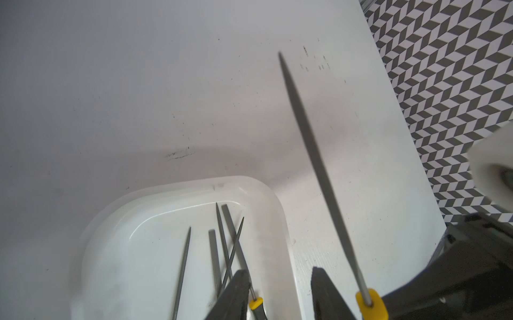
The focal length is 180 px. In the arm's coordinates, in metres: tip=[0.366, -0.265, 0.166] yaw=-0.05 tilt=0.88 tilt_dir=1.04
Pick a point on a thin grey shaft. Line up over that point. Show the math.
Thin grey shaft: at (186, 249)
Spot straight below the gripper: (206, 242)
Error right in the image ≈ -0.023 m
Error up in the image ≈ -0.006 m
Image right, in the arm's axes = (cos(yaw), sin(yaw)) = (cos(-0.05), sin(-0.05)) = (0.999, -0.050)
Image up, in the arm's axes = (-sin(yaw), cos(yaw)) = (0.050, 0.999)
Move = error right · image right + error up · image up = -0.023 · (0.999, -0.050) + (-0.006) · (0.050, 0.999) = (-0.023, -0.005) m
Target = tip + move = (0.366, -0.265) + (-0.023, -0.005) = (0.343, -0.270) m
Distance to move = √((-0.023)² + (-0.005)²) = 0.024 m
Lined up to begin with (within 0.02 m)? 0.024 ≥ 0.02, so no
